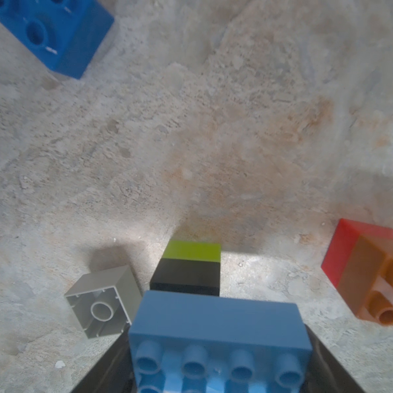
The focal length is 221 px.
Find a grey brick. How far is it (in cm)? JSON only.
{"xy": [104, 299], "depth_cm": 13.2}
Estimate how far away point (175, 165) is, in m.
0.12
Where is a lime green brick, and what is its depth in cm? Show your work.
Position in the image: (193, 249)
Endpoints: (165, 249), (220, 253)
Apparent span = sqrt((220 - 165)^2 + (253 - 249)^2) = 55 px
Real span: about 3.2 cm
Depth = focal length * real span / apparent span = 221 * 3.2 / 55 = 12.9 cm
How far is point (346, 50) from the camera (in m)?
0.10
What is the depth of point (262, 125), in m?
0.12
